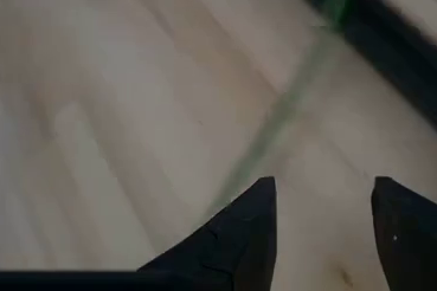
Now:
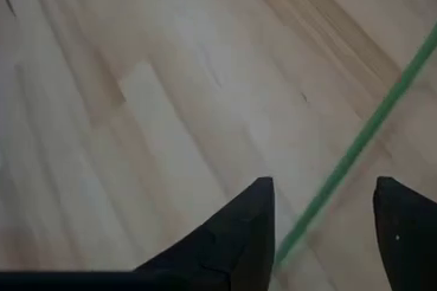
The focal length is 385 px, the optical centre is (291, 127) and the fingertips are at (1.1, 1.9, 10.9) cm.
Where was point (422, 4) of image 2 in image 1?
[304, 41]
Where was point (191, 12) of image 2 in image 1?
[115, 57]
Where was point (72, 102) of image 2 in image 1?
[7, 139]
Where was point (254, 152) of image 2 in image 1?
[163, 177]
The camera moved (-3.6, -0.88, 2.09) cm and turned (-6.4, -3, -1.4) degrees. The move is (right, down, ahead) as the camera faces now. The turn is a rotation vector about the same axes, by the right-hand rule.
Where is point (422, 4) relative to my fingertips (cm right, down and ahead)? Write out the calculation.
Match in image 1: (304, 41)
Lens distortion: small
With the camera's turn undone = (304, 41) rotated by (6.4, 3, 1.4) degrees = (328, -5)
Shift in x = 328 − 422 = -94 px
Pixels from centre = 328 − 291 = 37 px
Depth = (focal length × move right − pixels from centre × move ahead) / shift = (385 × (-3.6) − 37 × 2.09) / (-94) = (-1386 − 77.33) / (-94) = -1463.33 / (-94) = 15.6 cm
Right of the camera = (x − centre x) × depth / focal length = (422 − 291) × 15.6 / 385 = 5.3 cm
Down from the camera = (y − centre y) × depth / focal length = (4 − 127) × 15.6 / 385 = -5.0 cm
Offset = (right, down, depth) − fingertips = (5.3, -5.0, 15.6) − (1.1, 1.9, 10.9) = (4.2, -6.9, 4.7) cm
Between the fingers? no
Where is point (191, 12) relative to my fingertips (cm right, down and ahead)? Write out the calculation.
Match in image 1: (115, 57)
Lens distortion: small
With the camera's turn undone = (115, 57) rotated by (6.4, 3, 1.4) degrees = (137, 9)
Shift in x = 137 − 191 = -54 px
Pixels from centre = 137 − 291 = -154 px
Depth = (focal length × move right − pixels from centre × move ahead) / shift = (385 × (-3.6) − (-154) × 2.09) / (-54) = (-1386 − (-321.86)) / (-54) = -1064.14 / (-54) = 19.7 cm
Right of the camera = (x − centre x) × depth / focal length = (191 − 291) × 19.7 / 385 = -5.1 cm
Down from the camera = (y − centre y) × depth / focal length = (12 − 127) × 19.7 / 385 = -5.9 cm
Offset = (right, down, depth) − fingertips = (-5.1, -5.9, 19.7) − (1.1, 1.9, 10.9) = (-6.2, -7.8, 8.8) cm
Between the fingers? no
